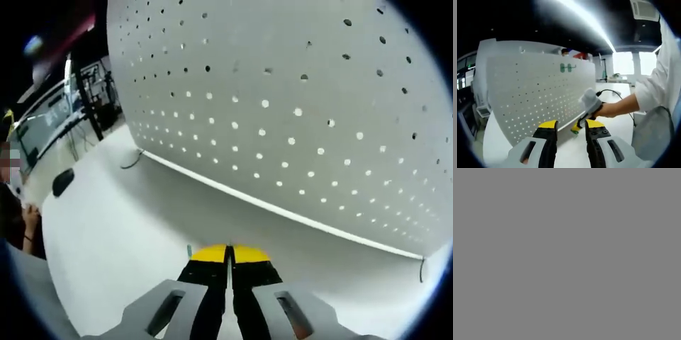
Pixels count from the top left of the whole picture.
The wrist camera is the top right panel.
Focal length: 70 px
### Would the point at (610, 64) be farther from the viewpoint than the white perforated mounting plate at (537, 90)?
Yes.

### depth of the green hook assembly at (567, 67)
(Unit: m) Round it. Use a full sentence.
The camera is separated from the green hook assembly at (567, 67) by 0.37 meters.

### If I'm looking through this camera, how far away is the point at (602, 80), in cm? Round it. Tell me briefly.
The depth of the point at (602, 80) is 215 centimeters.

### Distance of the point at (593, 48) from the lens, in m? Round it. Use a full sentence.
The z-distance from the camera to the point at (593, 48) is 4.20 meters.

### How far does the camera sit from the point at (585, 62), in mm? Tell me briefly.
The point at (585, 62) is at a depth of 508 millimeters.

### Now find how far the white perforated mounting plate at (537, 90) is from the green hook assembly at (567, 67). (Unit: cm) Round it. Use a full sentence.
As the crow flies, the green hook assembly at (567, 67) to the white perforated mounting plate at (537, 90) is 19 centimeters.

